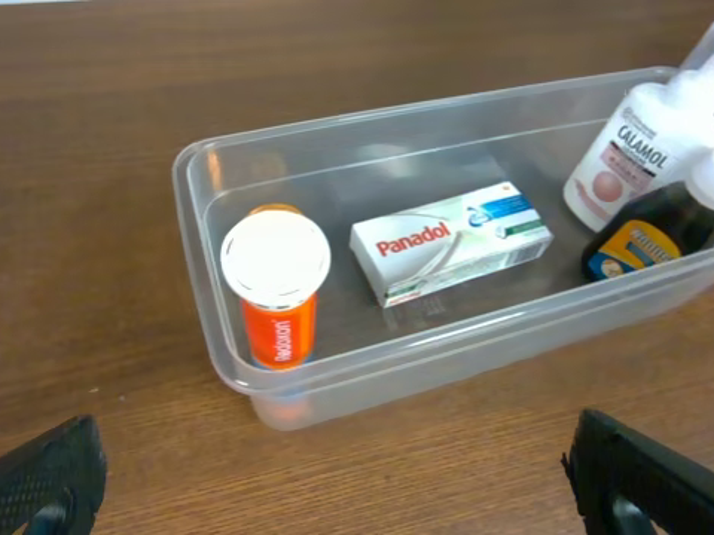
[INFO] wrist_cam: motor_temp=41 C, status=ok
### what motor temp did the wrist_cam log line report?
The log line reported a motor temp of 41 C.

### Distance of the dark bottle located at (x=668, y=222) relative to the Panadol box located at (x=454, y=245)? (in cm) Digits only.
11.6

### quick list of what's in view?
clear bin, tube, medicine box, two bottles, table, gripper fingers

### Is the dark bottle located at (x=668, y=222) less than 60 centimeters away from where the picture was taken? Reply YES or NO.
YES

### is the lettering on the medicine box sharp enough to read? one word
yes

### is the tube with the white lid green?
no, it's orange

